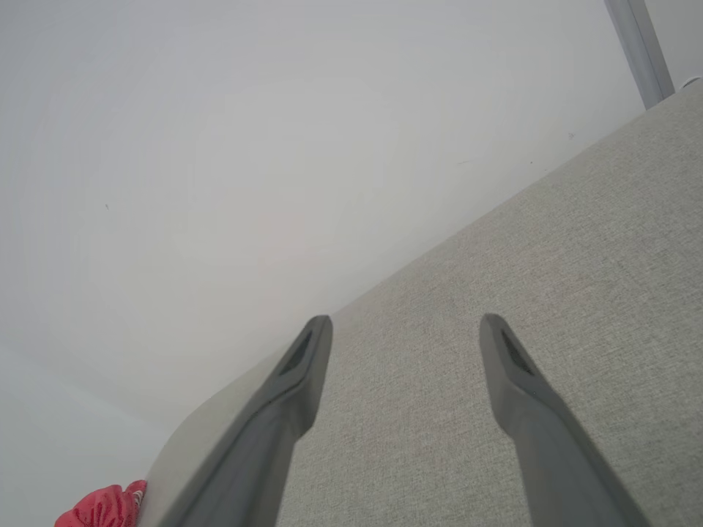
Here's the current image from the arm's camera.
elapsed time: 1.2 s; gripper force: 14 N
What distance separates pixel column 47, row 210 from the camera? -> Looks like 68.7 centimetres.
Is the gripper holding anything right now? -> No, nothing is between its fingers.
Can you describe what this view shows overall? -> Two grey gripper fingers reach up from the bottom of the view in front of a large, grey fabric-like surface. Behind it is a plain, pale wall, with a grey vertical strip at the upper right. A piece of crumpled red material shows at the lower left corner.
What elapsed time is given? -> The elapsed time given is 1.2 s.
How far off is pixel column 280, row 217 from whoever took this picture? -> That's 63.1 centimetres.
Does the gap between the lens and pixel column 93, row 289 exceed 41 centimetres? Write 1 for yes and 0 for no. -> 1
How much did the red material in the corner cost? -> The photo can't show what it cost.
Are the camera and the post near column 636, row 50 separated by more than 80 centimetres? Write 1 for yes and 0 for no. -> 0
